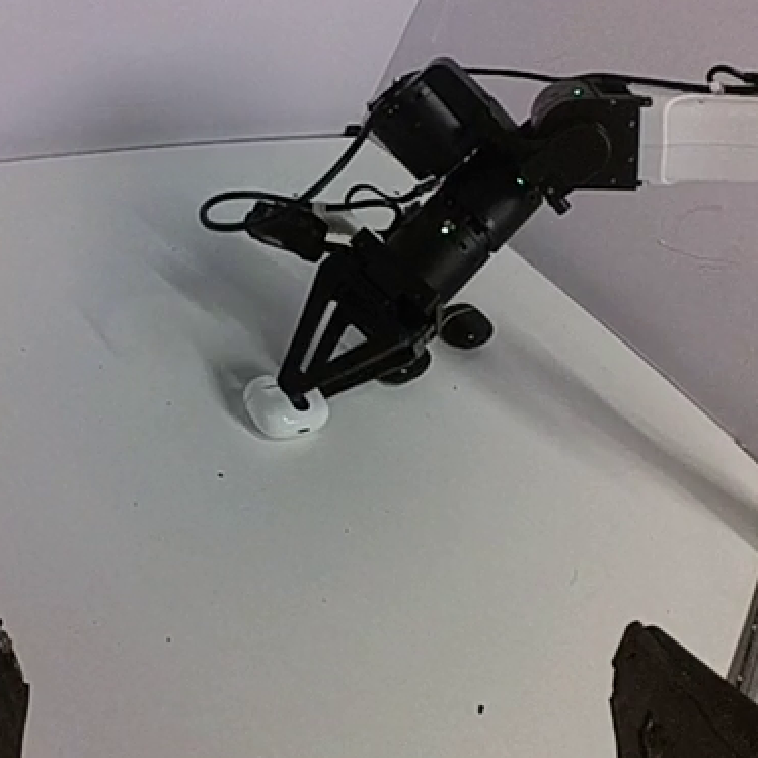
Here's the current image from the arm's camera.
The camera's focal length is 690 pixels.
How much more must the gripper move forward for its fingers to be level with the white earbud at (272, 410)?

It's 31.0 centimeters.

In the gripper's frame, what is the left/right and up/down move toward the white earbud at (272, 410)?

The sideways and vertical offset from the gripper's axis to the white earbud at (272, 410) is 3.3 centimeters left and 15.1 centimeters down.

